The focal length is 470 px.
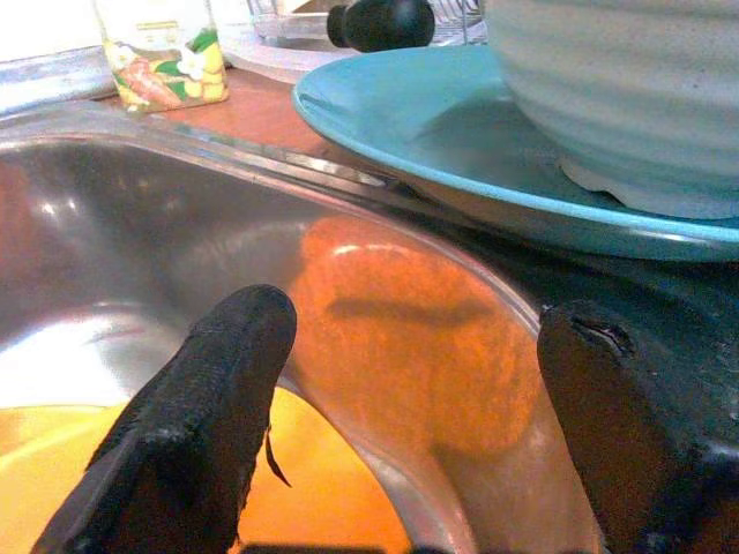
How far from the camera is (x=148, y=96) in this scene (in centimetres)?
31.8

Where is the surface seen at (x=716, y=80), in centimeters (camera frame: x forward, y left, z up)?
(10.0, -7.4, 4.2)

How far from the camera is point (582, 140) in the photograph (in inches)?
5.37

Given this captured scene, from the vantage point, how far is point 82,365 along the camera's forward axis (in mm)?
305

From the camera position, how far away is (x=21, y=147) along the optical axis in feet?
0.877

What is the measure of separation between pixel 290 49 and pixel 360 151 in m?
0.320

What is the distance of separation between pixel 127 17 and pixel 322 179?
0.197 metres

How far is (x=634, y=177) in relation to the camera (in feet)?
0.458

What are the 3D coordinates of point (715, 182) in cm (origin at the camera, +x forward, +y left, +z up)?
(12.5, -9.3, 2.5)

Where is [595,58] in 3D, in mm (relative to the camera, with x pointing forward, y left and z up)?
(112, -54, 53)

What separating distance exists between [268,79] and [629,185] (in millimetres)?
322

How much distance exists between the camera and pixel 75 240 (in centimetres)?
29.3

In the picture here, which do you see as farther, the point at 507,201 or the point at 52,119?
the point at 52,119

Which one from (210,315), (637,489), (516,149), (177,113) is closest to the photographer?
(637,489)

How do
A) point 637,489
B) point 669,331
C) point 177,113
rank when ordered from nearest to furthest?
point 637,489
point 669,331
point 177,113

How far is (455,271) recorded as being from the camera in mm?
159

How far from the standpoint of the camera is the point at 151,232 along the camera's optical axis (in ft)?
0.929

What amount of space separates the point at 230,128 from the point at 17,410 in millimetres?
197

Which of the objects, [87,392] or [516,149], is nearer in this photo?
[516,149]

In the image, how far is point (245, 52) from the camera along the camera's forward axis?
0.388 metres

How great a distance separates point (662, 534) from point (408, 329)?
128 mm

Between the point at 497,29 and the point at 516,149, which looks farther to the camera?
the point at 516,149

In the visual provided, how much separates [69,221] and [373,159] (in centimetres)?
25.5
